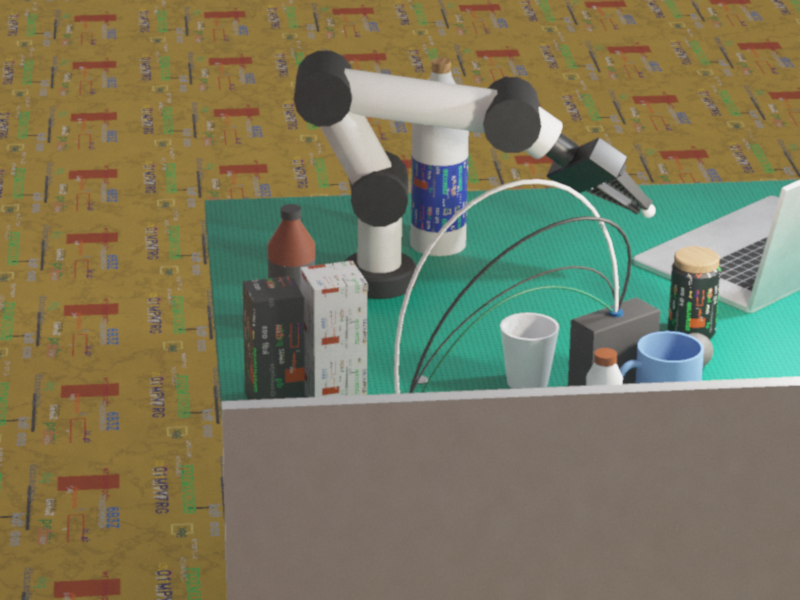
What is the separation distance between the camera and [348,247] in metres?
3.921

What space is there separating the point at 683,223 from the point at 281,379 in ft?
2.933

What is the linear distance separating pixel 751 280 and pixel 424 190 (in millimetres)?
525

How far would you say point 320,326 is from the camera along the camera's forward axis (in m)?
3.382

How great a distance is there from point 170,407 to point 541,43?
6.954 ft

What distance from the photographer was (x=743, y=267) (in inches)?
151.29

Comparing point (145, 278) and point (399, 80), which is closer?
point (399, 80)

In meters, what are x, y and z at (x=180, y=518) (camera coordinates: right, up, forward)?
(-0.385, -0.383, 4.334)

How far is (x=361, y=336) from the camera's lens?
134.20 inches

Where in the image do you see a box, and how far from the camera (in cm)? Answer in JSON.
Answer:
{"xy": [334, 330], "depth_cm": 339.2}

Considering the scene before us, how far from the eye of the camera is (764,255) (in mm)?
3666

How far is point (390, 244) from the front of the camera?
3.745 meters

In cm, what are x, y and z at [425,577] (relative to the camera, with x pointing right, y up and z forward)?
(3.3, -35.4, 315.5)

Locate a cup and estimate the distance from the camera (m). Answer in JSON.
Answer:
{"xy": [528, 349], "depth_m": 3.459}

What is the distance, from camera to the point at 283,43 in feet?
21.086

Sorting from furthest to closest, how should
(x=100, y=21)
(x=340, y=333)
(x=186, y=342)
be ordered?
(x=100, y=21), (x=186, y=342), (x=340, y=333)

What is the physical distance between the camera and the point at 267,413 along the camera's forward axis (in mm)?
3023

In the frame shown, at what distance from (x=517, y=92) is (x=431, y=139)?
21.7 centimetres

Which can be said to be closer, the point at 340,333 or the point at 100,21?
the point at 340,333
